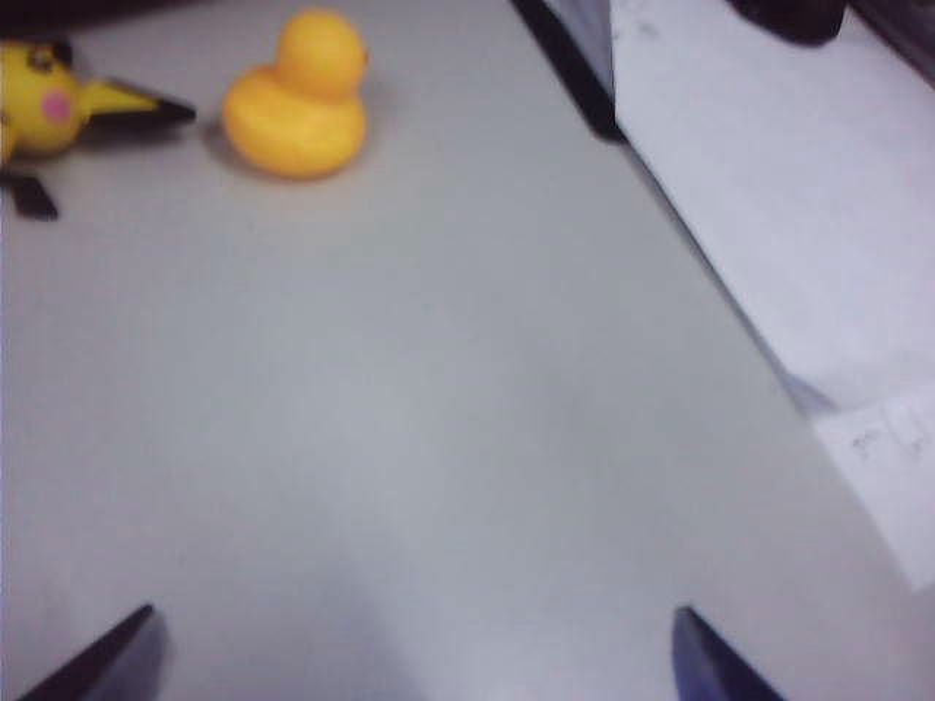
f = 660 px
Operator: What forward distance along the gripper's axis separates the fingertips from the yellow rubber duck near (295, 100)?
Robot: Looks like 15.6 cm.
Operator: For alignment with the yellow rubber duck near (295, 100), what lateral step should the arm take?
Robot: 5.0 cm left.
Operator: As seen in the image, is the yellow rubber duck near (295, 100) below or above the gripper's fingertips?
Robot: The yellow rubber duck near (295, 100) appears above the gripper's fingertips in the image.
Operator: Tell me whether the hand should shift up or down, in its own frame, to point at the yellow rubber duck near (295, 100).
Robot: Move the gripper up.
